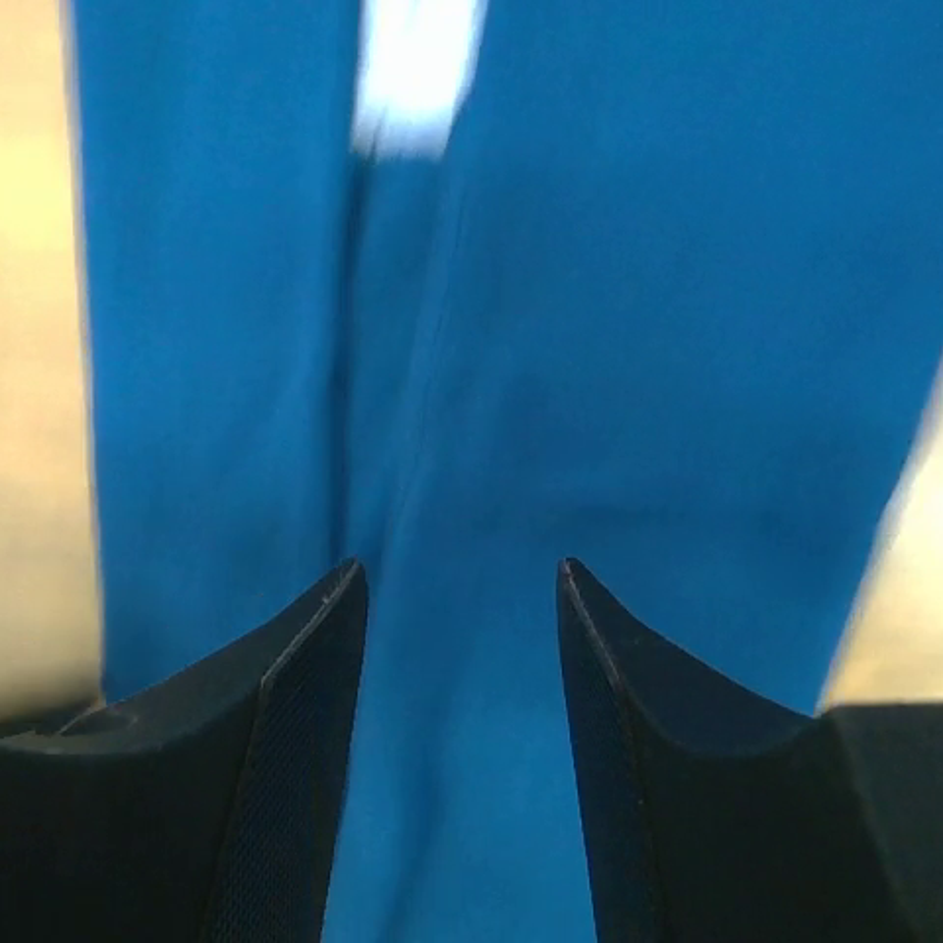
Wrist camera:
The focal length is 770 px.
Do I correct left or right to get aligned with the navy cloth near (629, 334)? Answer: right
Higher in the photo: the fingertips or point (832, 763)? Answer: the fingertips
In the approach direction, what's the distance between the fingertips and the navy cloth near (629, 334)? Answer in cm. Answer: 5.5
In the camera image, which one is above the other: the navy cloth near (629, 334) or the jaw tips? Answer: the navy cloth near (629, 334)
